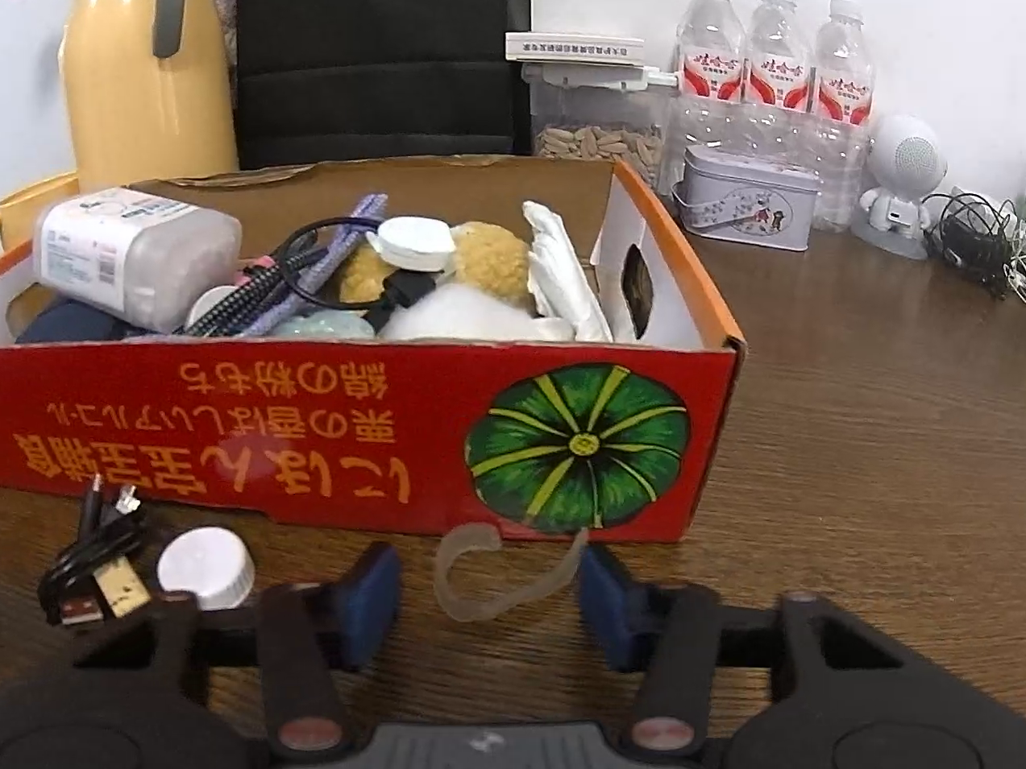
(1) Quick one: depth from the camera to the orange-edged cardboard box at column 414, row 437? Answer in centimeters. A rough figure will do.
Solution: around 16 cm
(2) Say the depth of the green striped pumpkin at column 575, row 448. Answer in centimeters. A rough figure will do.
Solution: around 16 cm
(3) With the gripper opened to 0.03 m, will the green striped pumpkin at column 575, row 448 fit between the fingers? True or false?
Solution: false
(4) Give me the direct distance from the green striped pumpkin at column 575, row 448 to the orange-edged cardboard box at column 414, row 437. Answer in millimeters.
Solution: around 42 mm
